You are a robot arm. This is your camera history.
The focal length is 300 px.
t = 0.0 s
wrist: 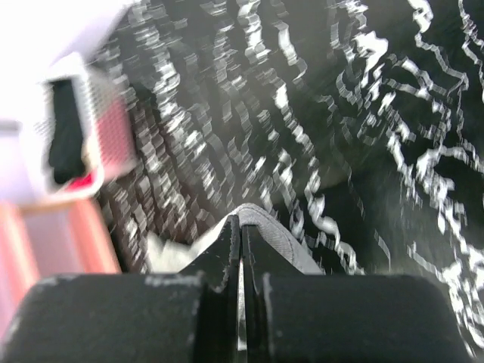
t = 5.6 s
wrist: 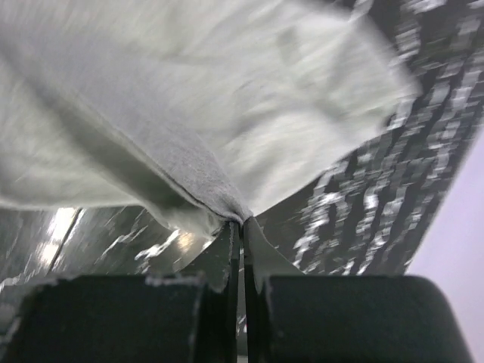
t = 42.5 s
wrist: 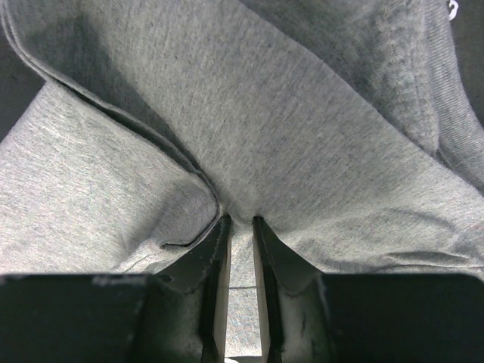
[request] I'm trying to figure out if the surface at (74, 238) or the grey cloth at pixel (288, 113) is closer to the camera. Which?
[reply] the grey cloth at pixel (288, 113)
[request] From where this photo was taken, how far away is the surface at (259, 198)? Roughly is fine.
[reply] 138 mm
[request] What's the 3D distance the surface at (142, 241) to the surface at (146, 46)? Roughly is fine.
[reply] 107 mm
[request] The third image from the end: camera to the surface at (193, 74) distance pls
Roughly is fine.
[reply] 491 mm
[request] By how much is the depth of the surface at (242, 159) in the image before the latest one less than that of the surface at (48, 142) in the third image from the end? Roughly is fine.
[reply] 378 mm
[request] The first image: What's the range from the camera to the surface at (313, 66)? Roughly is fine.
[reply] 366 mm
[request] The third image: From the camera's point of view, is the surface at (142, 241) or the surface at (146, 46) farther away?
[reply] the surface at (142, 241)
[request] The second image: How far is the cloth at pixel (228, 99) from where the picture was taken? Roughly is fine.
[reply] 277 mm
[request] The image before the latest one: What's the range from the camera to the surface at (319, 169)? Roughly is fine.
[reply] 350 mm
